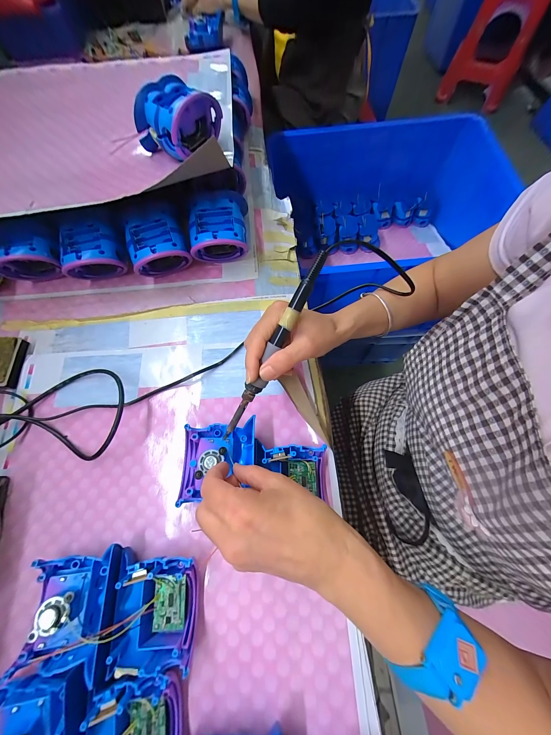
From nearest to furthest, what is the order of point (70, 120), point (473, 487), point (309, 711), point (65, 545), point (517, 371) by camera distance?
1. point (517, 371)
2. point (473, 487)
3. point (309, 711)
4. point (65, 545)
5. point (70, 120)

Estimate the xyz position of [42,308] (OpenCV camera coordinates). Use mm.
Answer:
(-354, -90, 377)

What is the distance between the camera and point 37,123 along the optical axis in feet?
1.240

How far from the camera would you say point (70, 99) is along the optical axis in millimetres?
397

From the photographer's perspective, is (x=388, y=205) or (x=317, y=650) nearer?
(x=317, y=650)

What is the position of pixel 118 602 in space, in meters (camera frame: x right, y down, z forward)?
(-0.154, 0.230, 0.244)

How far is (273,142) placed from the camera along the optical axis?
2.230 feet

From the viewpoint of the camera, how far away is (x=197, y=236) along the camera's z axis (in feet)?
1.107

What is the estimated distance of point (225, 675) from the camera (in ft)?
0.763

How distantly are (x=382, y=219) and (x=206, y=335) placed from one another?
803 millimetres

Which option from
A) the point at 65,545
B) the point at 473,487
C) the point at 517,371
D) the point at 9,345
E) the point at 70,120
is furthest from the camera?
the point at 70,120

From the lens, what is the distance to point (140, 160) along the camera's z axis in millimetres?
358

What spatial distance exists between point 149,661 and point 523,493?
0.320 meters

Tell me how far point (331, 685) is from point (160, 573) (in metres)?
0.187

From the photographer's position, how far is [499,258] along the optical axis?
0.233 metres

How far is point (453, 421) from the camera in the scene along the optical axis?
0.712 feet

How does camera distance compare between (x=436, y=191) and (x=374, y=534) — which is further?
(x=436, y=191)

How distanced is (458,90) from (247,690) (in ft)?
9.297

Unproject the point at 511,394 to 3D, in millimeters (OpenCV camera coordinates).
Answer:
(166, 19, 175)

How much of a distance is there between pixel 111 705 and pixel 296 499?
231mm

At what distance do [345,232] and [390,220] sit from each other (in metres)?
0.209

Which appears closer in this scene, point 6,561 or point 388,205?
point 6,561

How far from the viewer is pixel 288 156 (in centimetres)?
72.5
